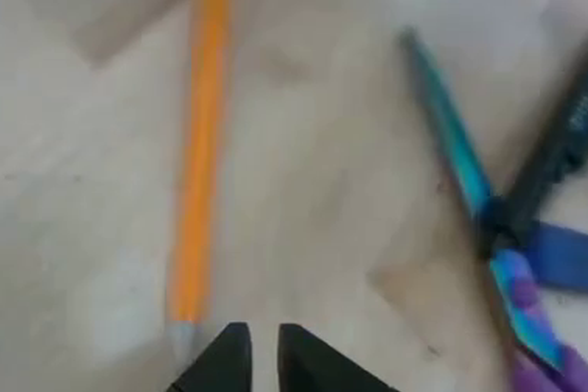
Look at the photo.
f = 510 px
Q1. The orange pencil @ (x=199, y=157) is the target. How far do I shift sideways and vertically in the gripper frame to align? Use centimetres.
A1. 1.6 cm left / 3.5 cm up

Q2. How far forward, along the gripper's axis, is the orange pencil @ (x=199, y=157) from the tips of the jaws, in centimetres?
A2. 3.4 cm

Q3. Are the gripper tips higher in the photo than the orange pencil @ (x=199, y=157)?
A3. no

